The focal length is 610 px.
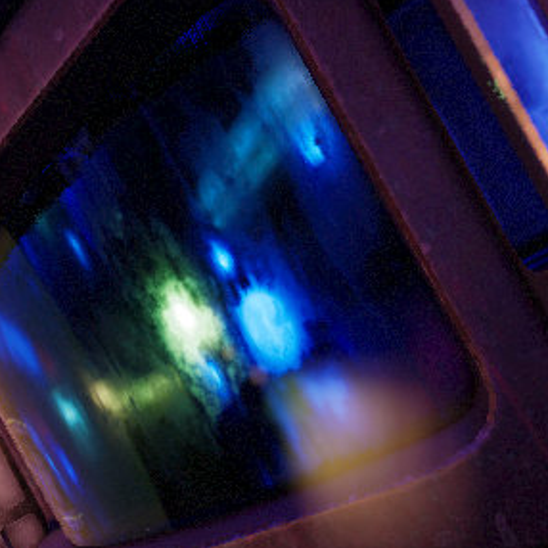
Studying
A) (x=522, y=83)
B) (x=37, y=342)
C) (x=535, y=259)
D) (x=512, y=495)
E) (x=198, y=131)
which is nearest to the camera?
(x=522, y=83)

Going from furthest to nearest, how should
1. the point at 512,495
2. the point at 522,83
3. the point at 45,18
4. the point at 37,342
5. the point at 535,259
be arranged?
1. the point at 37,342
2. the point at 45,18
3. the point at 512,495
4. the point at 535,259
5. the point at 522,83

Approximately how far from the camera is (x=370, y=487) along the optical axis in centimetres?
113

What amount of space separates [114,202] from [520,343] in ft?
3.25

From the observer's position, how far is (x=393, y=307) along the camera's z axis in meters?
1.31

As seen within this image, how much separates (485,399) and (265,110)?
75 cm

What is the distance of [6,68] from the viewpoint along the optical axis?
136 centimetres

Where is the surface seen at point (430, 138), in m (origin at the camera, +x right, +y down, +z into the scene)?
(0.25, -0.21, 1.05)

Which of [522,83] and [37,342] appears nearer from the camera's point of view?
[522,83]

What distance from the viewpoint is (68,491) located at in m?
2.06

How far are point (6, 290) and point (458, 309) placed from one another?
141cm

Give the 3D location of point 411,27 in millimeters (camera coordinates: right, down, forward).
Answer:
(199, -354, 988)

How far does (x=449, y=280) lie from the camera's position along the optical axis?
1.05 meters

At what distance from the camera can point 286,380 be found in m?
1.39

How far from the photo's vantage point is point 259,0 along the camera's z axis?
136cm

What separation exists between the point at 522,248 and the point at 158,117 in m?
0.87

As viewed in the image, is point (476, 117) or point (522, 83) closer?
point (522, 83)

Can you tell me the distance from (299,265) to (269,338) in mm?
181

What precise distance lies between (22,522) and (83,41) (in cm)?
387

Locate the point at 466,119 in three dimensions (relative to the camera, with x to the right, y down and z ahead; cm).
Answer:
(28, -22, 97)

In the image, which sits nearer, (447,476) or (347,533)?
(447,476)

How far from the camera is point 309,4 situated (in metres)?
1.09

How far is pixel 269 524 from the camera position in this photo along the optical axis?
4.08ft
